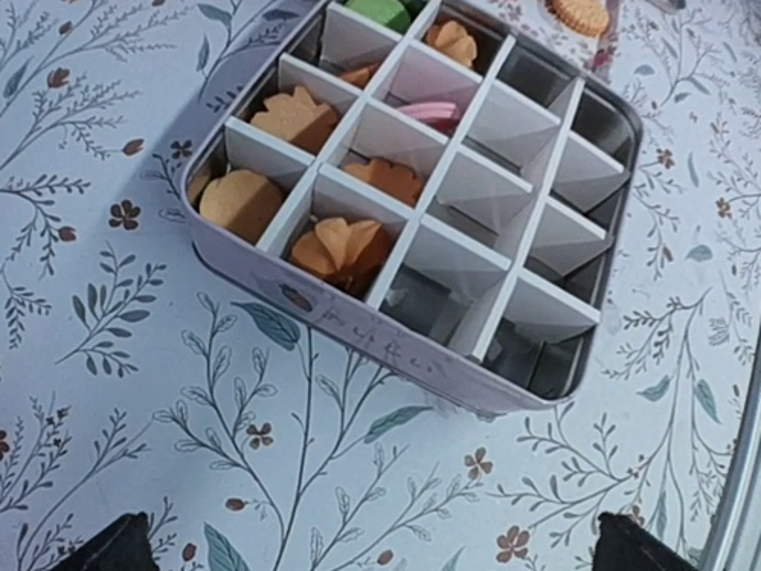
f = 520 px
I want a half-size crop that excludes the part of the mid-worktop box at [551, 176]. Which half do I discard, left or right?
Right
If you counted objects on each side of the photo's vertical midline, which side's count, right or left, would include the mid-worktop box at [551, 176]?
Right
